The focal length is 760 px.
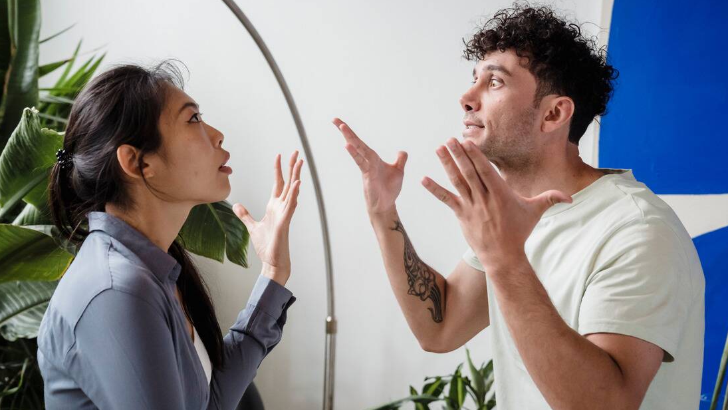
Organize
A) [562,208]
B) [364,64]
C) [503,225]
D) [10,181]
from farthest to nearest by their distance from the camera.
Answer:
[364,64]
[10,181]
[562,208]
[503,225]

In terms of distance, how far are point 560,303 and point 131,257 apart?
2.62 feet

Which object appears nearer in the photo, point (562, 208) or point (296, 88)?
point (562, 208)

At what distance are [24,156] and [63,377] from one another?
103cm

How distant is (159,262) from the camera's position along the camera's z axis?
1239mm

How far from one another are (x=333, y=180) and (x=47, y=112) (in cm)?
108

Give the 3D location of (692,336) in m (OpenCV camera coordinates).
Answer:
(0.59, 0.23, 1.35)

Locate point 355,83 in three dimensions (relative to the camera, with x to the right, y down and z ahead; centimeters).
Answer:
(-3, -47, 291)

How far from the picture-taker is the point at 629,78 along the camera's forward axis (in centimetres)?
237

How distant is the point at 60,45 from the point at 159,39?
0.53 meters

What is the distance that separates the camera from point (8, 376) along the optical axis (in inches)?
97.6

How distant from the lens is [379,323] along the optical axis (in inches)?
117

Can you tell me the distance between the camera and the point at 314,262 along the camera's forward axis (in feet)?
10.2

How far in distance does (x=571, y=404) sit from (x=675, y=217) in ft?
1.41

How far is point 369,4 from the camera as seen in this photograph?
9.44 feet

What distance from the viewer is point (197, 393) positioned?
47.5 inches

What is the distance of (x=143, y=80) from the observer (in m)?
1.33

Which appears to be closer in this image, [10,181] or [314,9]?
[10,181]

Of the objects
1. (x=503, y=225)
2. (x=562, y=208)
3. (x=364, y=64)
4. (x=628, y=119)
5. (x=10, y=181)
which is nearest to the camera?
(x=503, y=225)

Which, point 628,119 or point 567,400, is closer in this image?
point 567,400

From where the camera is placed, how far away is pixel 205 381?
4.10ft

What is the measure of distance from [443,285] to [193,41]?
185 centimetres

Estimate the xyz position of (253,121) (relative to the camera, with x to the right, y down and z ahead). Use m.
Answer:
(-0.45, -0.34, 3.11)
